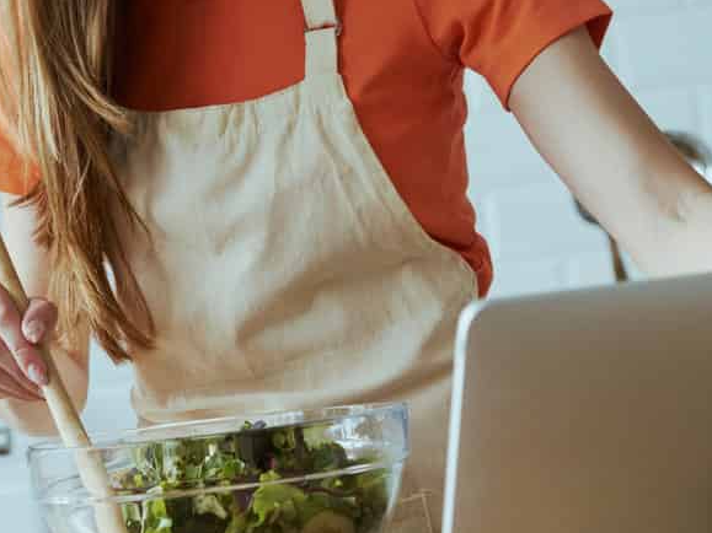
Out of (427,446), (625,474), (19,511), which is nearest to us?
(625,474)

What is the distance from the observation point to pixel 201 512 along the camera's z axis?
1149mm

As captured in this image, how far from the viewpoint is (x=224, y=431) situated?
1173mm

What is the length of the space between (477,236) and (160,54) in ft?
1.14

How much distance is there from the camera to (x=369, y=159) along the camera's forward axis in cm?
172

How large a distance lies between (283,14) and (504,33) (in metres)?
0.26

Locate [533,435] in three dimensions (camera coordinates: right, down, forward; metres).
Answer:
(0.08, 0.08, 0.91)

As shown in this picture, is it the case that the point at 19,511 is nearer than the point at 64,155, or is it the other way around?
the point at 64,155

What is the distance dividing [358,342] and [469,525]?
0.80m

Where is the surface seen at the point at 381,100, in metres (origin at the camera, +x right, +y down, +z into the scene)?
(0.02, -0.15, 1.73)

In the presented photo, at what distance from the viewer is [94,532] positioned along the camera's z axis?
3.95 feet

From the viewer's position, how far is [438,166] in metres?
1.77

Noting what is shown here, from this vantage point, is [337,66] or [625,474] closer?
[625,474]

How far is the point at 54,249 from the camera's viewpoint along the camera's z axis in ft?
5.76

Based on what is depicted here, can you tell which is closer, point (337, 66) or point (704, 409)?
point (704, 409)

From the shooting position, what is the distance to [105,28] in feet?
5.72

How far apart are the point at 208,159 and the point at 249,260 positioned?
103mm

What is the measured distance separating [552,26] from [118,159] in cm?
45

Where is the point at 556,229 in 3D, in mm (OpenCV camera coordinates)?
(333, -64, 3199)

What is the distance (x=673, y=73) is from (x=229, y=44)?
156 centimetres

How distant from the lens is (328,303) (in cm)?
173

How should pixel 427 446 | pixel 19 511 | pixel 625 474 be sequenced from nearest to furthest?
pixel 625 474, pixel 427 446, pixel 19 511

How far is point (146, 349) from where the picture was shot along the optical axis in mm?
1773
